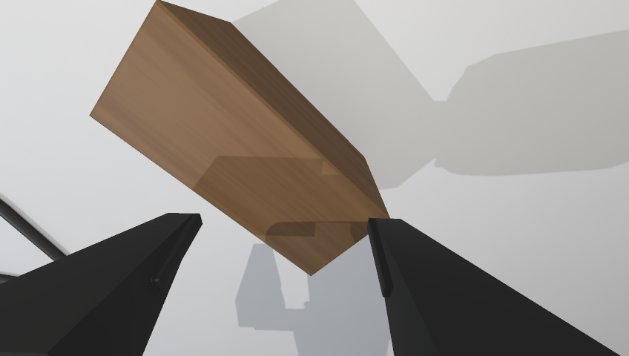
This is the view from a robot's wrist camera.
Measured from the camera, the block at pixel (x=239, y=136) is 2.9 inches away.
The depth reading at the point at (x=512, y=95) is 4.8 inches.
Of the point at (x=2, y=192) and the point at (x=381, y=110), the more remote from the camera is the point at (x=2, y=192).
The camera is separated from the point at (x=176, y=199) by 6.0 inches.
